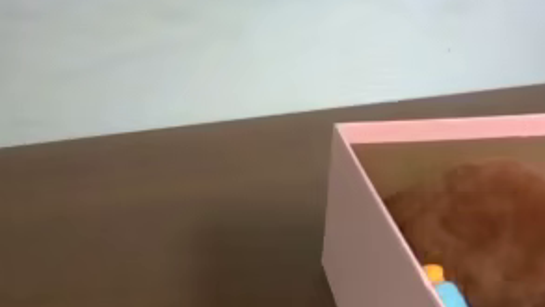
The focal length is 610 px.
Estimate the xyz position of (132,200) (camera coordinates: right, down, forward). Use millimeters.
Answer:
(-118, 39, 496)

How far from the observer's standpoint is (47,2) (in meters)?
0.546

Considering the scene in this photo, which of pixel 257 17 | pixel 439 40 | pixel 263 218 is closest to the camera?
pixel 263 218

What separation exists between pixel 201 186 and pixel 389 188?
0.589 feet

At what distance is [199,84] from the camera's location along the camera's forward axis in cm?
62.7

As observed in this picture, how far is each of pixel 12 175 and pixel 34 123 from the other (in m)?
0.077

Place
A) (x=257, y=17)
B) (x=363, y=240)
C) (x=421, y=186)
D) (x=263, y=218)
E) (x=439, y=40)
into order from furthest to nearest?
(x=439, y=40), (x=257, y=17), (x=263, y=218), (x=421, y=186), (x=363, y=240)

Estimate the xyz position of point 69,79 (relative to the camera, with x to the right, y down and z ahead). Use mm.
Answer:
(-201, -75, 581)

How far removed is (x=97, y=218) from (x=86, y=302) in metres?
0.104

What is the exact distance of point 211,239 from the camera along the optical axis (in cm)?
44.6

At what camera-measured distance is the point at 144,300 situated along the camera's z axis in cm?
37.7

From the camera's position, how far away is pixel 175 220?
467mm

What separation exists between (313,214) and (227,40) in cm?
22.5

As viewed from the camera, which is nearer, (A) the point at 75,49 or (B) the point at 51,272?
(B) the point at 51,272

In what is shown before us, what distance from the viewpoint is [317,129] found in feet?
2.077

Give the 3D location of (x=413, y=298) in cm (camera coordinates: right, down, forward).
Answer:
(5.6, 5.9, 25.4)

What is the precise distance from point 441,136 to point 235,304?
0.161 m

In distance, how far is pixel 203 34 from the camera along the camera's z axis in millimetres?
607

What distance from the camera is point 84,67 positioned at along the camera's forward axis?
581 millimetres

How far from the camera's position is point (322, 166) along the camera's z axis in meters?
0.555

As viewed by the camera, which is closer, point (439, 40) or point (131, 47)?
point (131, 47)

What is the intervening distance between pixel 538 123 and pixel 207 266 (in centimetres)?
22.3
